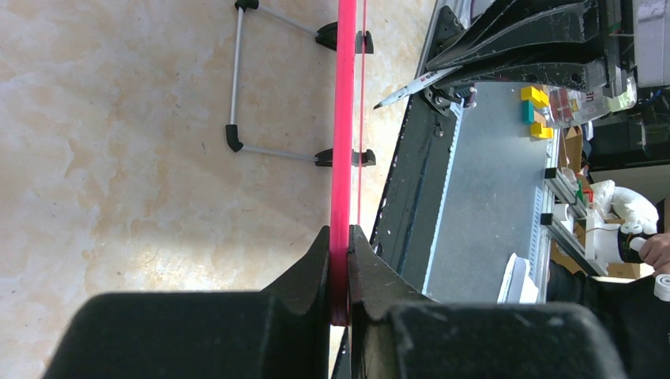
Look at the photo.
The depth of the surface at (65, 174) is 24.0 cm.
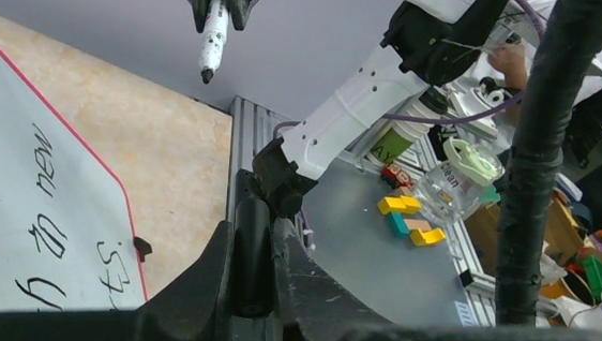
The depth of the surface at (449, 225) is 106.8 cm.
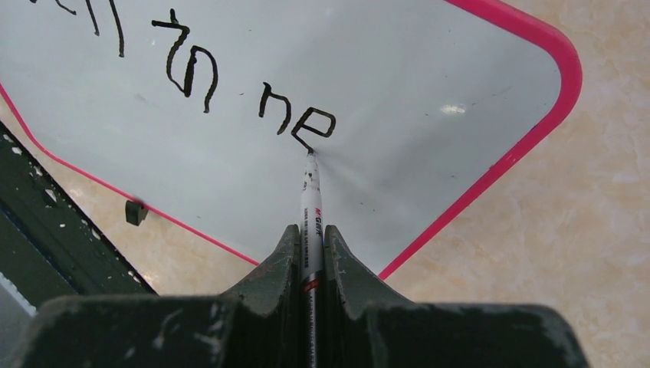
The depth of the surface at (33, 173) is 36.4 cm.
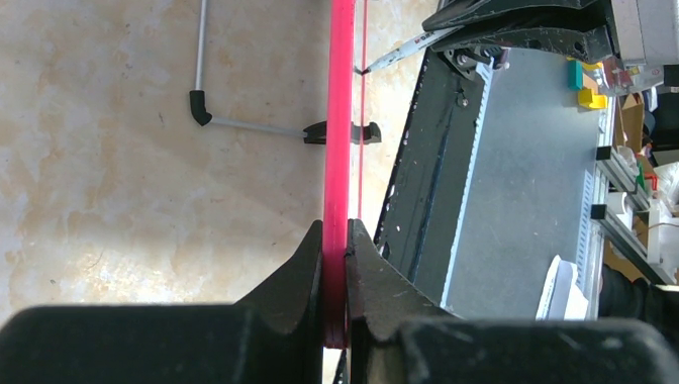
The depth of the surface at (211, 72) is 32.9 cm.
